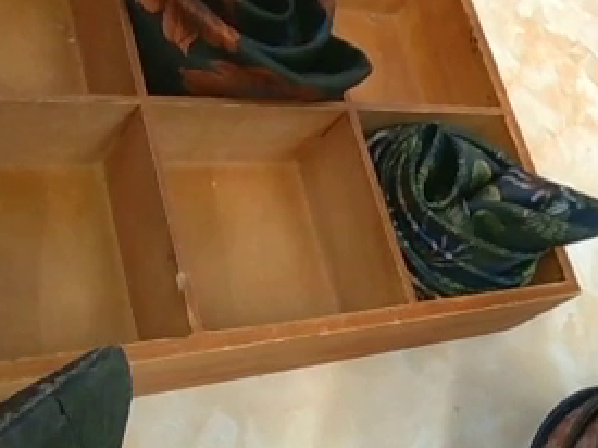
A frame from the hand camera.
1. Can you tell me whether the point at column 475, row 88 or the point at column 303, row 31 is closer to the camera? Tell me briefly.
The point at column 303, row 31.
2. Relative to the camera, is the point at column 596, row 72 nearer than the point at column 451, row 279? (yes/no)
no
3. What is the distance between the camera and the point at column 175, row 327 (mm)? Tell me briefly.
273 millimeters.
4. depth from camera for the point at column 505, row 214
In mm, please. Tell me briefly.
Close to 311 millimeters.
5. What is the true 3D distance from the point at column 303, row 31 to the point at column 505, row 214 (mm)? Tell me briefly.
Looks like 102 millimeters.
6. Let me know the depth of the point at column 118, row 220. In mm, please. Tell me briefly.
Roughly 310 millimeters from the viewpoint.
